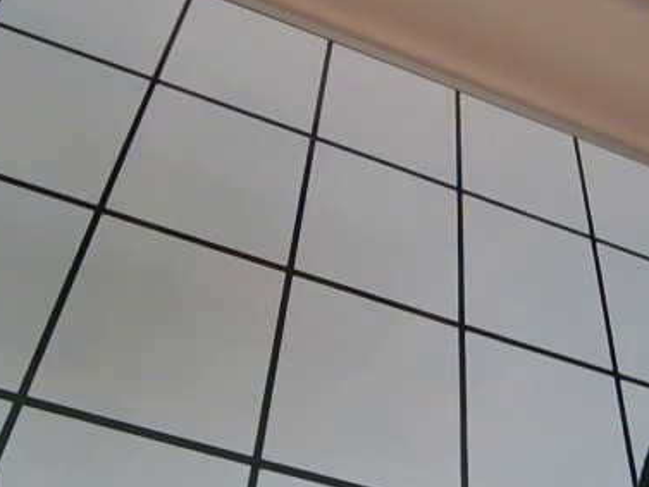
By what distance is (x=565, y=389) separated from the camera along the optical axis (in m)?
0.376

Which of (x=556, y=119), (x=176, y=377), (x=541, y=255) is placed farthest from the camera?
(x=556, y=119)

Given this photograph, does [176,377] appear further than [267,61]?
No

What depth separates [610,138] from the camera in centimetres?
53.4

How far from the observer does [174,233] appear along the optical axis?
0.339 m

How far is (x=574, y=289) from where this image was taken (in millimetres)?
423

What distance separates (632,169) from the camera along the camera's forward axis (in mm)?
520

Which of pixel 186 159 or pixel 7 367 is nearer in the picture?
pixel 7 367

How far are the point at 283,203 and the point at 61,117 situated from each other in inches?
4.96

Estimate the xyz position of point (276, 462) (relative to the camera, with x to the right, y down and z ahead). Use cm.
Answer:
(-2.1, 9.3, 29.4)

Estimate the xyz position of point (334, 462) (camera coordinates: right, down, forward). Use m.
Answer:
(0.004, 0.096, 0.304)

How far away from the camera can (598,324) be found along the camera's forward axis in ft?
1.357

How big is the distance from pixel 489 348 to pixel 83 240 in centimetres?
21.8

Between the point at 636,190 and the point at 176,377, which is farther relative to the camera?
the point at 636,190

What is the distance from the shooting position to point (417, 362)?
1.148ft

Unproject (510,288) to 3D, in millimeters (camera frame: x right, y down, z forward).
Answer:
(109, 26, 403)

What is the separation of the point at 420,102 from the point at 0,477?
0.342m

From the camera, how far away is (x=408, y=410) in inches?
13.08

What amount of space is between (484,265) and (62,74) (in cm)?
26.4

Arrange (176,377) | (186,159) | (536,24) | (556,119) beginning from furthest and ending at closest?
(556,119) > (536,24) > (186,159) > (176,377)

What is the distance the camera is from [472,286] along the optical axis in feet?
1.289

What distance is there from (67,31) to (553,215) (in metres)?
0.326

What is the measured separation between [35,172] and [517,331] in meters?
0.270
